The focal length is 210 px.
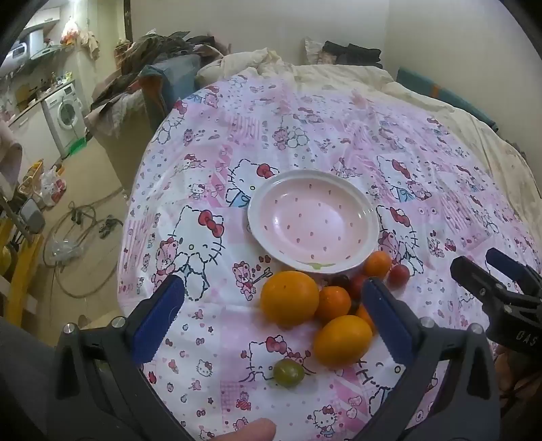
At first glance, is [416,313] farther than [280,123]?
No

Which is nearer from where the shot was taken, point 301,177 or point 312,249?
point 312,249

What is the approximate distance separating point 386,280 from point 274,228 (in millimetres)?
181

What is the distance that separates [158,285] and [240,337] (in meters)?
0.118

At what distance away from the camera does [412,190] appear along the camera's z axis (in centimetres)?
37.5

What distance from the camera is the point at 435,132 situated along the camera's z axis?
600 millimetres

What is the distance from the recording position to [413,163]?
1.412ft

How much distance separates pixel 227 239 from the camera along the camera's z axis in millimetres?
278

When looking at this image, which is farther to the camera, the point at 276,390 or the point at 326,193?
the point at 326,193

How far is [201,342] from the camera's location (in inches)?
7.14

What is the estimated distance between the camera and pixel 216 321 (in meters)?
0.202

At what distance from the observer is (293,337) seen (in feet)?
0.665

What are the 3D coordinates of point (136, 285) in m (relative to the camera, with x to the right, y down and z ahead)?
(-0.181, 0.090, 0.224)

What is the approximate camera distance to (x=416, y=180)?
1.291 ft

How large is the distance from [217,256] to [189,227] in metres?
0.061

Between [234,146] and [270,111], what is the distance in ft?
0.670

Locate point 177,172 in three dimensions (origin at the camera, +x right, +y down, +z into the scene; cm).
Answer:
(-17.9, -8.6, 36.0)

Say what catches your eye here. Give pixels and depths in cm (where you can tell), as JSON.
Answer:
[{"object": "yellow lemon-like fruit", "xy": [342, 340], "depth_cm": 16.4}, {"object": "cartoon-cat cloth", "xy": [203, 237], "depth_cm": 26.3}, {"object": "green fruit", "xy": [289, 373], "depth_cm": 15.8}, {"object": "pink plate", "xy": [313, 221], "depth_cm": 32.6}, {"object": "washing machine", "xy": [66, 115]}]
